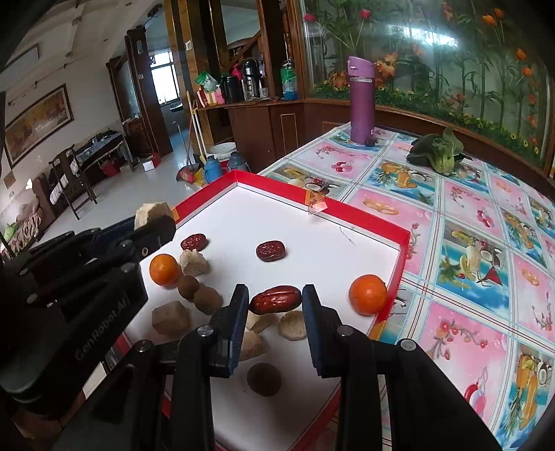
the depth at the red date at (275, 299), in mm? ~117 millimetres
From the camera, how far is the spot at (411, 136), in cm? ~49.7 centimetres
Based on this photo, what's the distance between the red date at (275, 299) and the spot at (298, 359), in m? ~0.067 metres
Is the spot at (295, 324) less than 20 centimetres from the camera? Yes
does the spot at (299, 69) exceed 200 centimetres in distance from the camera No
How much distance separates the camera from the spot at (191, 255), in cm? ~19.8 centimetres
